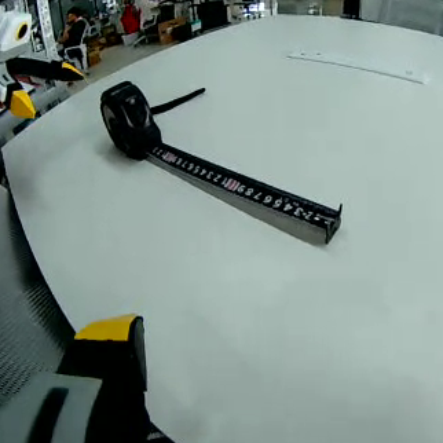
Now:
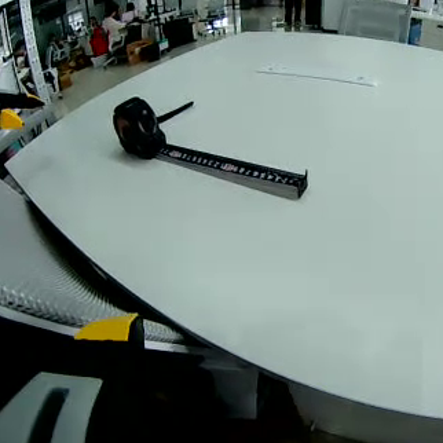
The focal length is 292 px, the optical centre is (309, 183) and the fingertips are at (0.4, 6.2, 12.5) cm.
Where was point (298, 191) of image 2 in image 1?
[326, 233]
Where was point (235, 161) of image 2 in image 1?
[243, 178]
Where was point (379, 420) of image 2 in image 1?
out of view
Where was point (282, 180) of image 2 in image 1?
[305, 215]
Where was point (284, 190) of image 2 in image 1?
[306, 230]
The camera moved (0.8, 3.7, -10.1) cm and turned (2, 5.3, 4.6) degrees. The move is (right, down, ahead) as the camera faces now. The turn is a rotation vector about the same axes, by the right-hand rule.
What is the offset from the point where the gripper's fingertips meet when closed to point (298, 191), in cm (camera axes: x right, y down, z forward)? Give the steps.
Match in image 1: (326, 233)
Lens distortion: small
With the camera's turn undone = (326, 233) rotated by (-2, -5.3, -4.6) degrees = (303, 243)
Disparity in y = 243 - 191 = 52 px
Pixels from centre = 243 - 183 = 60 px
Depth = (focal length * move down - pixels from centre * move ahead) / disparity = (292 * 3.7 - 60 * (-10.1)) / 52 = (1080.4 - (-606)) / 52 = 1686.4 / 52 = 32.4 cm
Right of the camera = (x - centre x) * depth / focal length = (298 - 309) * 32.4 / 292 = -1.2 cm
Down from the camera = (y - centre y) * depth / focal length = (191 - 183) * 32.4 / 292 = 0.9 cm
Offset = (right, down, depth) - fingertips = (-1.2, 0.9, 32.4) - (0.4, 6.2, 12.5) = (-1.6, -5.3, 19.9) cm
Between the fingers? no
